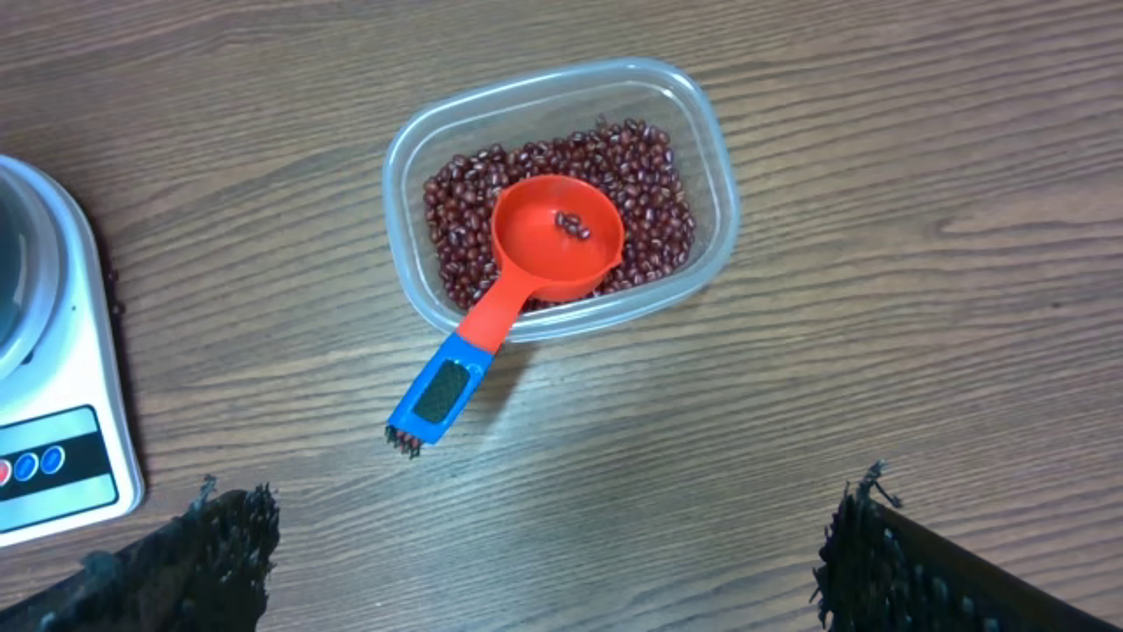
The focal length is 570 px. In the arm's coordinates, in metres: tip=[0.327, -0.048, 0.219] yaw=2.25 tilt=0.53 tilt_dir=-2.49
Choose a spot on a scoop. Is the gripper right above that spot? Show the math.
Scoop: pixel (555, 265)
Where the gripper would land: (553, 417)
Offset right in the image ~ 0.000 m
Offset up in the image ~ 0.076 m
Image right, in the arm's axes = (cos(yaw), sin(yaw)) = (cos(2.25), sin(2.25)) = (-0.628, 0.778)
Image up, in the arm's axes = (-sin(yaw), cos(yaw)) = (-0.778, -0.628)
Move = offset right * image right + offset up * image up = 0.000 * (-0.628, 0.778) + 0.076 * (-0.778, -0.628) = (-0.059, -0.048) m
New position = tip + move = (0.327, -0.048) + (-0.059, -0.048) = (0.268, -0.096) m
Length of the move = sqrt((-0.059)**2 + (-0.048)**2) = 0.076 m
Lined up (within 0.02 m)? 0.076 >= 0.02, so no
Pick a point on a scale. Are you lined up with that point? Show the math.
Scale: pixel (72, 485)
Where the gripper would land: (553, 417)
Offset right in the image ~ -0.258 m
Offset up in the image ~ -0.037 m
Image right, in the arm's axes = (cos(yaw), sin(yaw)) = (cos(2.25), sin(2.25)) = (-0.628, 0.778)
Image up, in the arm's axes = (-sin(yaw), cos(yaw)) = (-0.778, -0.628)
Move = offset right * image right + offset up * image up = -0.258 * (-0.628, 0.778) + (-0.037) * (-0.778, -0.628) = (0.191, -0.177) m
New position = tip + move = (0.327, -0.048) + (0.191, -0.177) = (0.518, -0.225) m
Length of the move = sqrt(0.191**2 + (-0.177)**2) = 0.260 m
Lined up (within 0.02 m)? 0.260 >= 0.02, so no
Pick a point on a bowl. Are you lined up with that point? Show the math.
Bowl: pixel (548, 104)
Where the gripper would land: (553, 417)
Offset right in the image ~ -0.004 m
Offset up in the image ~ 0.155 m
Image right, in the arm's axes = (cos(yaw), sin(yaw)) = (cos(2.25), sin(2.25)) = (-0.628, 0.778)
Image up, in the arm's axes = (-sin(yaw), cos(yaw)) = (-0.778, -0.628)
Move = offset right * image right + offset up * image up = -0.004 * (-0.628, 0.778) + 0.155 * (-0.778, -0.628) = (-0.118, -0.100) m
New position = tip + move = (0.327, -0.048) + (-0.118, -0.100) = (0.209, -0.148) m
Length of the move = sqrt((-0.118)**2 + (-0.100)**2) = 0.155 m
Lined up (within 0.02 m)? 0.155 >= 0.02, so no
